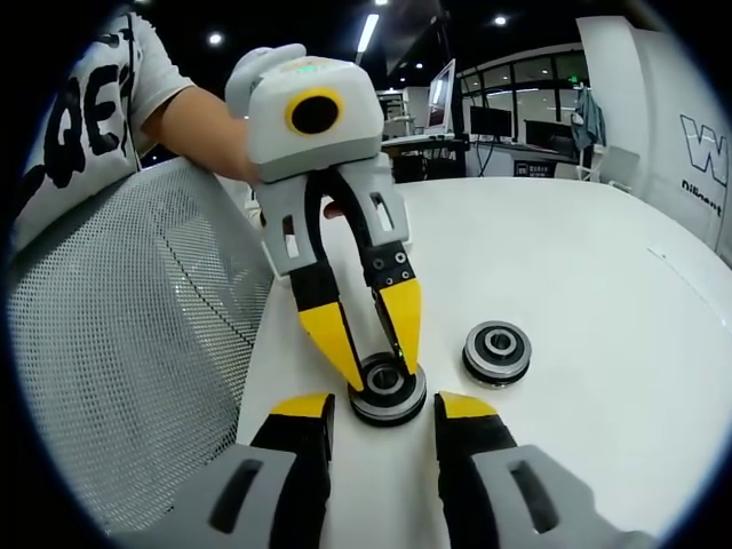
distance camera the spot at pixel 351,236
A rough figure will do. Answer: 33 centimeters
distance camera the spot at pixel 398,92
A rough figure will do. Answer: 368 centimeters
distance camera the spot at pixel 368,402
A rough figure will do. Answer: 11 centimeters
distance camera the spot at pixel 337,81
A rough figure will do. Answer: 8 centimeters
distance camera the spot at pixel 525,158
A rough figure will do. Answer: 156 centimeters
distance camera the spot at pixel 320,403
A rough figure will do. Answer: 10 centimeters
